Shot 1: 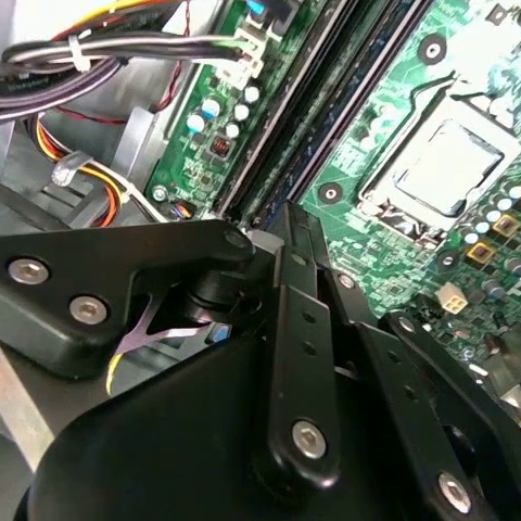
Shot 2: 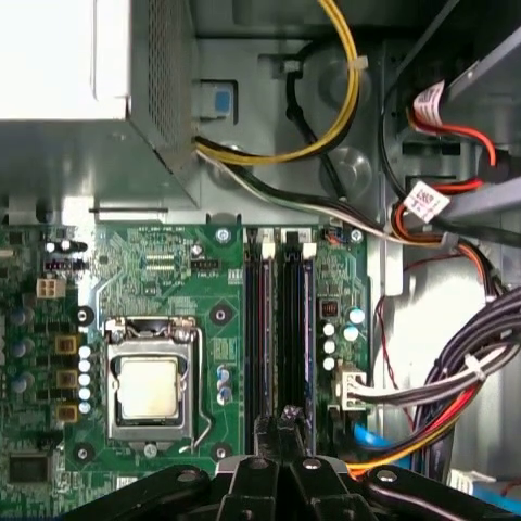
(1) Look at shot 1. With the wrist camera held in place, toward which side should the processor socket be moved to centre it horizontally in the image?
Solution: Left
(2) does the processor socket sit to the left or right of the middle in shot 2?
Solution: Left
